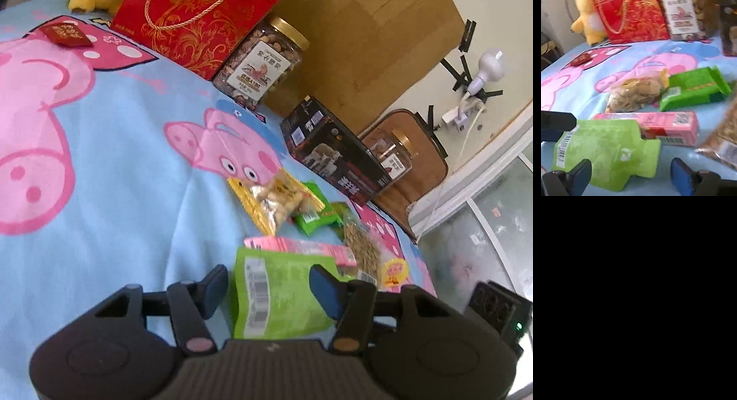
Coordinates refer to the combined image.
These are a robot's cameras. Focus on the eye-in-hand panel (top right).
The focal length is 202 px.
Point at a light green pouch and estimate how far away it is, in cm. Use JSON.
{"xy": [608, 155], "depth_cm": 16.2}
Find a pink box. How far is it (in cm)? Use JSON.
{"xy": [662, 125], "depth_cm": 16.8}
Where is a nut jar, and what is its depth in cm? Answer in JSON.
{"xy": [684, 7], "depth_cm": 34.3}
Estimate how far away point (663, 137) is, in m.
0.172
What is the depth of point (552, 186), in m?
0.075
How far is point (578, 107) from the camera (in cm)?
29.6
